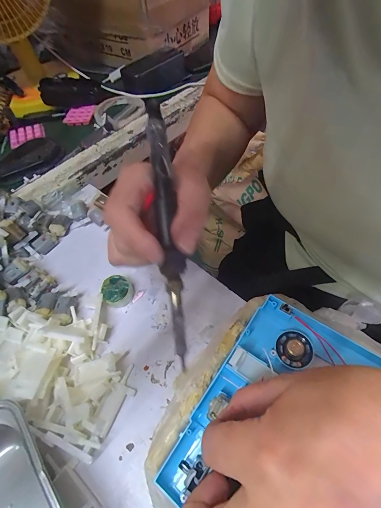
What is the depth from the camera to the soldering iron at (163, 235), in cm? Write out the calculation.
Edge pixels: (146, 101), (184, 369)
Physical size across the line of sight ≈ 18.9 cm
Size in the image = √((184 − 146)² + (369 − 101)²) = 271 px
Focal length ≈ 270 px
Distance from the camera = focal length × physical size / size in the image = 270 × 18.9 / 271 = 18.8 cm
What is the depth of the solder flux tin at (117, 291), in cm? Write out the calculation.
Edge pixels: (100, 291), (134, 291)
Physical size across the line of sight ≈ 3.7 cm
Size in the image = 134 − 100 = 34 px
Distance from the camera = focal length × physical size / size in the image = 270 × 3.7 / 34 = 29.4 cm
